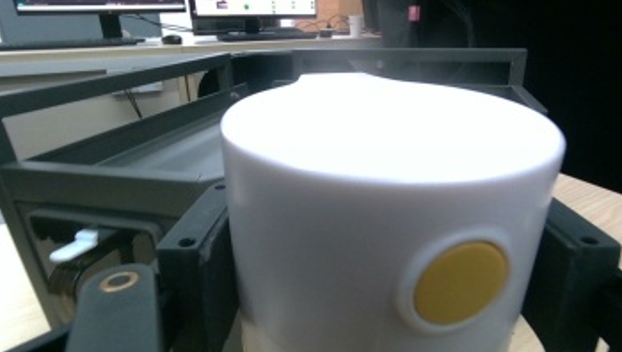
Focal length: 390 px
<question>Looking at this photo, what's the depth of the surface at column 489, row 322?</question>
<answer>~0.06 m</answer>
<question>Looking at this photo, what's the depth of the surface at column 534, row 50?</question>
<answer>~1.31 m</answer>
<question>Looking at this photo, what's the depth of the surface at column 52, row 143?</question>
<answer>~1.37 m</answer>
<question>Looking at this photo, what's the depth of the surface at column 365, row 128?</question>
<answer>~0.07 m</answer>
<question>Looking at this photo, what's the depth of the surface at column 438, row 27?</question>
<answer>~1.53 m</answer>
<question>Looking at this photo, what's the depth of the surface at column 608, row 6?</question>
<answer>~1.07 m</answer>
<question>What's the distance to the surface at column 450, row 43 from the camera position?</question>
<answer>~1.54 m</answer>
<question>Please compute the straight-line distance between the surface at column 438, row 27 and the surface at column 608, row 6.</question>
<answer>~0.59 m</answer>
